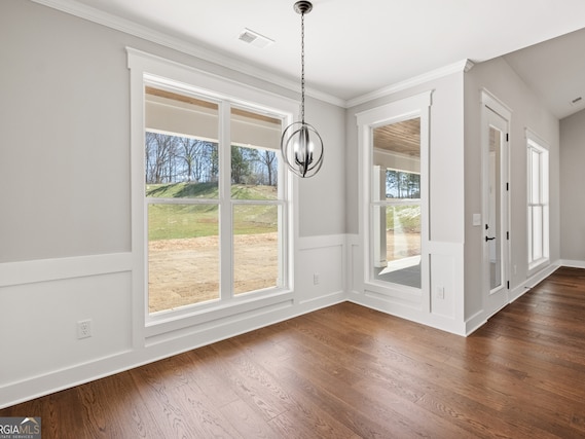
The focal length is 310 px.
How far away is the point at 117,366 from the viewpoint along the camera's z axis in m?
2.43

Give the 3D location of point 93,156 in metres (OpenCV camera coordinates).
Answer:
(-1.44, -0.46, 2.34)

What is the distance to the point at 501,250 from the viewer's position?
378cm

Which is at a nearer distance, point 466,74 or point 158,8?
point 158,8

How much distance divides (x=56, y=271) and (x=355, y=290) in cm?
317

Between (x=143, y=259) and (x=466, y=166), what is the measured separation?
3075mm

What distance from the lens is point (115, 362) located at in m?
2.43

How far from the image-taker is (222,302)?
3.11 metres

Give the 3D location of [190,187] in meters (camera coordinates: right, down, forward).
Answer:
(-0.93, -0.29, 2.93)

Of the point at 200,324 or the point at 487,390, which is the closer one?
the point at 487,390

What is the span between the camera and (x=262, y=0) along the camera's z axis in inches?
85.3

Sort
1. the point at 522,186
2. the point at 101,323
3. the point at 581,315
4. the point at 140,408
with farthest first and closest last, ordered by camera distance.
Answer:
the point at 522,186 > the point at 581,315 > the point at 101,323 > the point at 140,408

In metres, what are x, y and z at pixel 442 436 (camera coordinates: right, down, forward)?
(0.81, 1.17, 1.67)

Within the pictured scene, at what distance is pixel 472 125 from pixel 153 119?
10.0 feet

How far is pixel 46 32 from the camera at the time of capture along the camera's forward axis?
2178 mm

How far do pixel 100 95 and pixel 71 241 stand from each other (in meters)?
1.08

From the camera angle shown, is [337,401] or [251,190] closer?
[337,401]

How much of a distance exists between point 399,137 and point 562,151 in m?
5.32

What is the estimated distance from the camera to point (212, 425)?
1.83m

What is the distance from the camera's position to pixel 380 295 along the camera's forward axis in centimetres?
385

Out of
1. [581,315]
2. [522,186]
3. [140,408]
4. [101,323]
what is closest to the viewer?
[140,408]

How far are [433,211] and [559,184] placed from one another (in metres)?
5.35

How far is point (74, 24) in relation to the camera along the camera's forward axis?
2.28m
